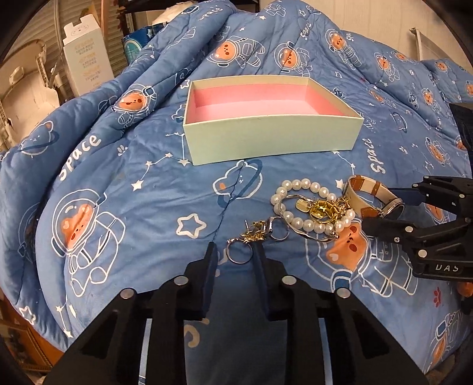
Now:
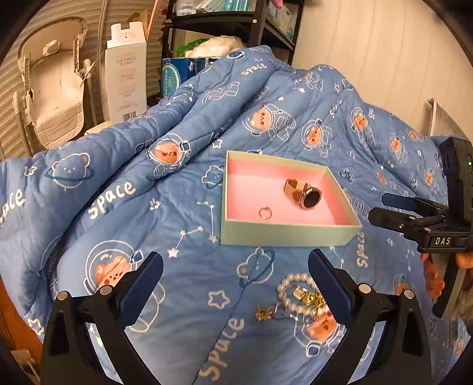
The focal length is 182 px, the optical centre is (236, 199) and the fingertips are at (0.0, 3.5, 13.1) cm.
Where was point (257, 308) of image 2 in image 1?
[245, 229]
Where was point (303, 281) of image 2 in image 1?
[306, 189]
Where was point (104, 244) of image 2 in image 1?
[68, 196]
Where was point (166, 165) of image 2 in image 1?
[131, 113]
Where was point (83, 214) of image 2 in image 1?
[55, 180]
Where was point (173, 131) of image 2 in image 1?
[135, 82]
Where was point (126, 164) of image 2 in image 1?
[93, 124]
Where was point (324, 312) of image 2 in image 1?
[345, 226]
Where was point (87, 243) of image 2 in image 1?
[53, 200]
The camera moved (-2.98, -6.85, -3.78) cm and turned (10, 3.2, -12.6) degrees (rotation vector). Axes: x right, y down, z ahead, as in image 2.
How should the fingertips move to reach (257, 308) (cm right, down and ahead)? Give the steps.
In image 1: (245, 229)
Lens distortion: too large to triangulate
Estimated depth ≈ 16.6 cm
Right of the camera ≈ 2.2 cm
Down from the camera ≈ 11.5 cm
From the fingertips = (right, down, depth) - fingertips = (2.2, 11.5, 16.6) - (0.0, 3.5, 13.1) = (2.2, 8.0, 3.5) cm
Between the fingers? no
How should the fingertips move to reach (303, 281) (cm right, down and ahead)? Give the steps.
In image 1: (306, 189)
Lens distortion: too large to triangulate
Estimated depth ≈ 19.5 cm
Right of the camera ≈ 8.3 cm
Down from the camera ≈ 10.0 cm
From the fingertips = (right, down, depth) - fingertips = (8.3, 10.0, 19.5) - (0.0, 3.5, 13.1) = (8.3, 6.5, 6.4) cm
Between the fingers? no
